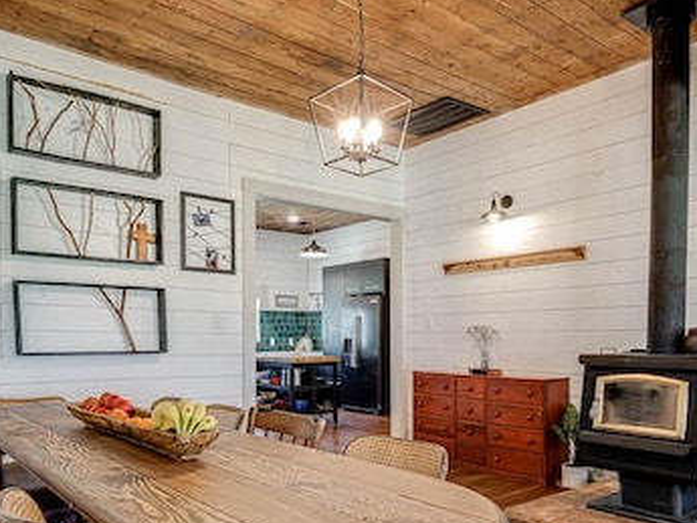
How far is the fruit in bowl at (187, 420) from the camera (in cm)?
172.2
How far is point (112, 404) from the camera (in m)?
2.172
